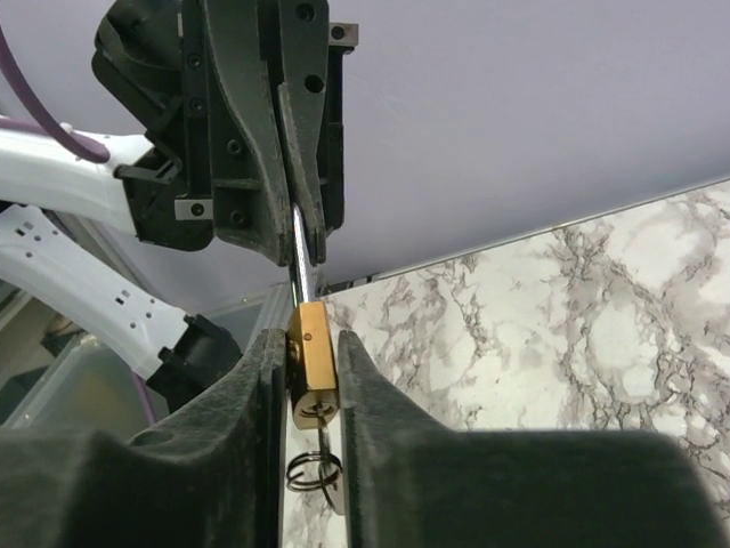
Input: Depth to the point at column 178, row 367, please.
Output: About 45.6cm
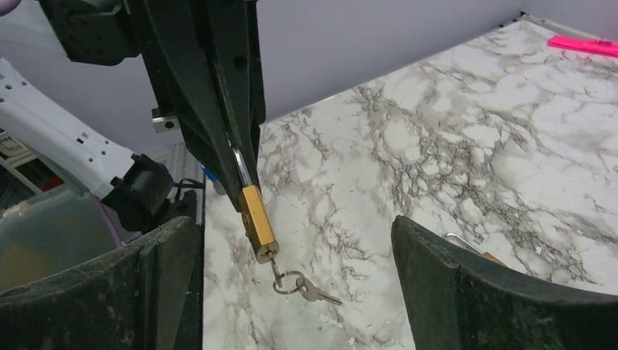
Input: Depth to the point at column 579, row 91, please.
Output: About 51.7cm
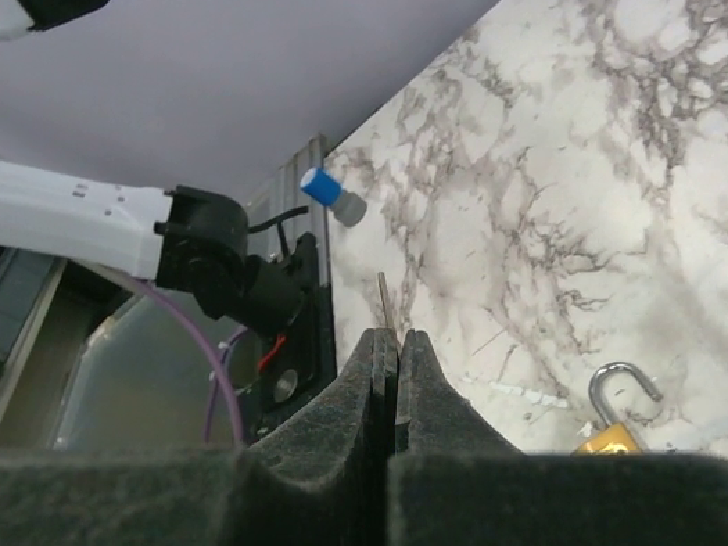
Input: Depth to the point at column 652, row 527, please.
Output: About 3.0cm
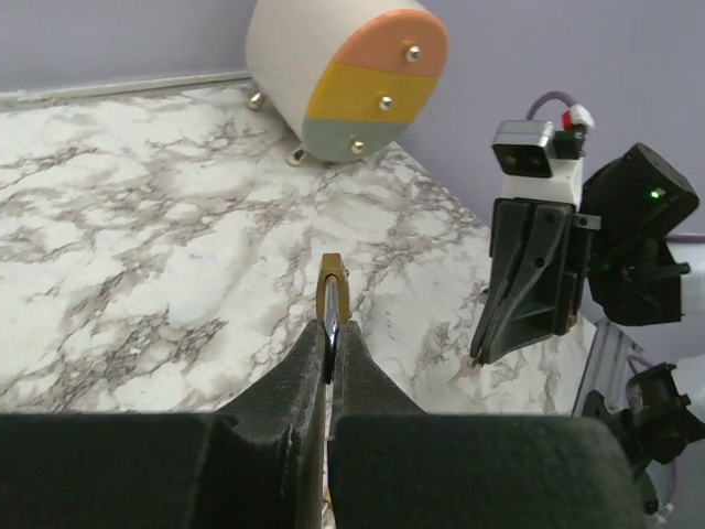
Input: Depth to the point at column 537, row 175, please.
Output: About 36.0cm
